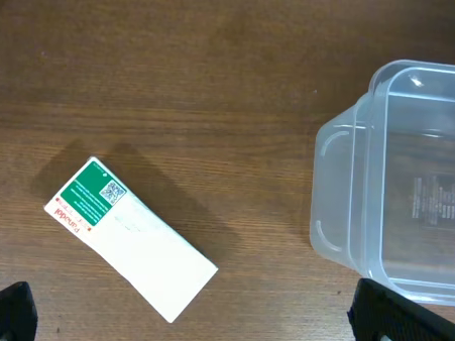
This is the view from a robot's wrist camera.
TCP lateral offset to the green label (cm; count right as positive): -7.2
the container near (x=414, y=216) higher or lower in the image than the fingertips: higher
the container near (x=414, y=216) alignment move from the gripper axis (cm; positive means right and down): (+18.6, +7.6)
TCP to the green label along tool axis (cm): 13.2
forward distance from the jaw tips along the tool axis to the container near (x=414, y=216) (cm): 16.6
